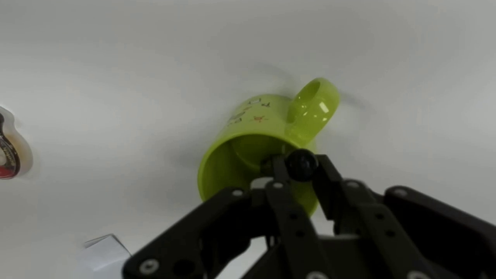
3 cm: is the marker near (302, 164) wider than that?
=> no
